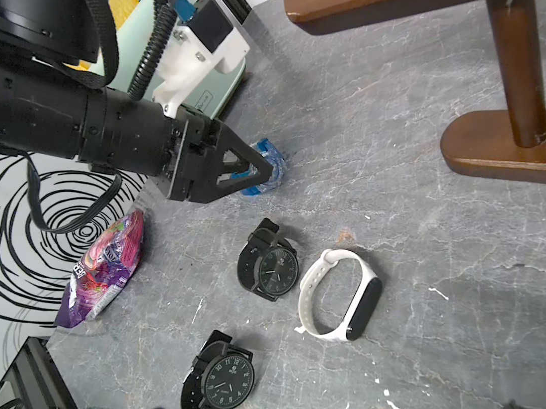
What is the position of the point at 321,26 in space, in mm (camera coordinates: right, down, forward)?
(30, -95, 199)

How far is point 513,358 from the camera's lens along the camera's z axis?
6.37 inches

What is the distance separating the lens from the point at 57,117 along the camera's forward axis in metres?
0.255

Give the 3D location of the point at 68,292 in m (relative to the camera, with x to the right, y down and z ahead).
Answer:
(-0.284, 0.120, 0.542)

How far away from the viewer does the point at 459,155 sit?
0.755 ft

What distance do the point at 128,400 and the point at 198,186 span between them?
9.48 inches

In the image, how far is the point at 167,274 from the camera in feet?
1.494

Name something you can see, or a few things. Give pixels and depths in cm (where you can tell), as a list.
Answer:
- purple snack bag (108,265): 50.7 cm
- white band (365,306)

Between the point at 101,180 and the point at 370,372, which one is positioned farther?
the point at 101,180

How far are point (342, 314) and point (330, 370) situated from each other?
0.039 metres

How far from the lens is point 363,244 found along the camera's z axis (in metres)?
0.271

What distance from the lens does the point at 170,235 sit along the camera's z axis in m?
0.501

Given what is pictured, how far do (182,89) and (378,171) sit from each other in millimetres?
176

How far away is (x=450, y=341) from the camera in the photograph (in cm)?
18.8

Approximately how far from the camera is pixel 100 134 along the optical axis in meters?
0.268

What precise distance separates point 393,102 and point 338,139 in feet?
0.219

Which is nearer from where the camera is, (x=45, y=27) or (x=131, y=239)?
(x=45, y=27)
